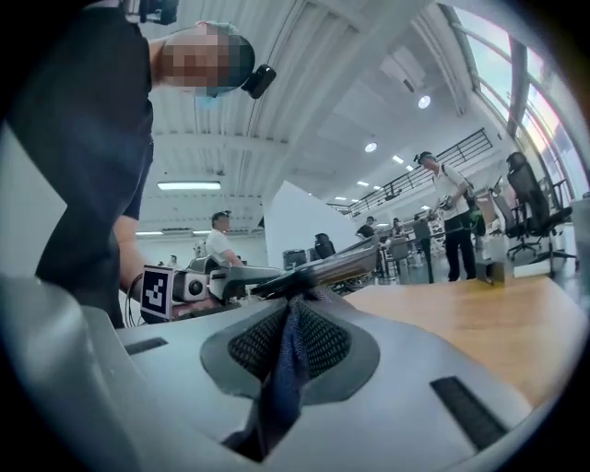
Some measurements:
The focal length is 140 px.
point (244, 174) minus point (356, 332) depth:
2.63 m
how much farther point (291, 234) is than point (289, 140):
1.83 m
point (278, 151) distance from viewpoint:
2.02 m
d(point (398, 303), point (244, 174)):
3.08 m
farthest of point (398, 303) and point (190, 168):
point (190, 168)
